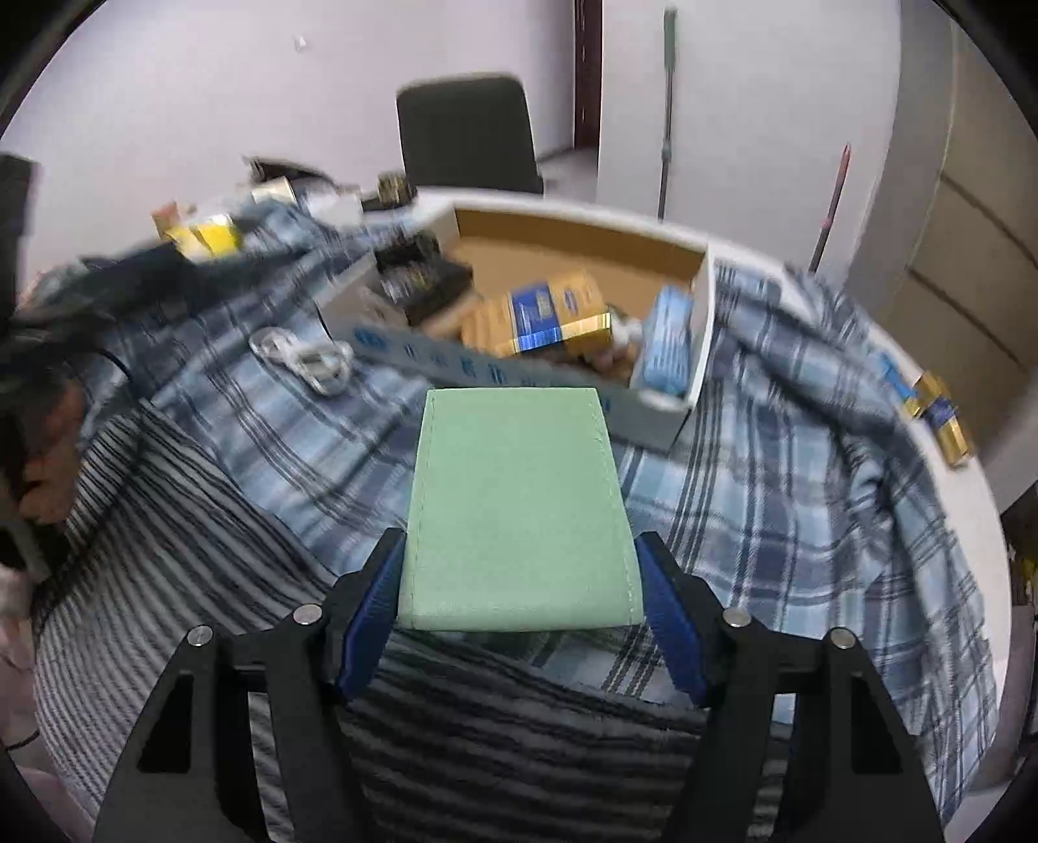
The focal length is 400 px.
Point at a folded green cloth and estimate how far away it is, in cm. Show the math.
Pixel: (519, 506)
Endpoints: (409, 510), (624, 510)
Span in pixels = 624 - 409 = 215 px
Physical span ≈ 6.8 cm
Depth = focal length × physical span / span in pixels = 400 × 6.8 / 215 = 12.7 cm
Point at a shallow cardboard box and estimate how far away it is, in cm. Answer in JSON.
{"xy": [704, 324], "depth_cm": 21.1}
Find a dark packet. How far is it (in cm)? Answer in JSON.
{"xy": [427, 285], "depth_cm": 23.8}
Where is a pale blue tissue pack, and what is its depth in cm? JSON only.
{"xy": [667, 344], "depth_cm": 18.6}
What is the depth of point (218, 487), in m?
0.163
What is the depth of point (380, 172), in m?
1.737
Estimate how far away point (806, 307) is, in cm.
30.5
